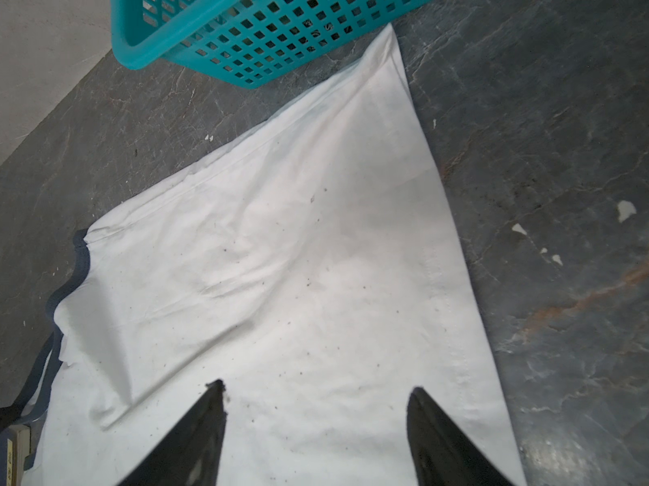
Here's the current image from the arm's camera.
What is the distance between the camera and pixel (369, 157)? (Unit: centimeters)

The camera is 21.1 centimeters from pixel (369, 157).

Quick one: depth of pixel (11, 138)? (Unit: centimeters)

The camera is 53.1 centimeters from pixel (11, 138).

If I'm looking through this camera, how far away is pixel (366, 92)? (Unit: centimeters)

Its depth is about 21.6 centimeters.

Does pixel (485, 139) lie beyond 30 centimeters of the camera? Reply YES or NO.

NO

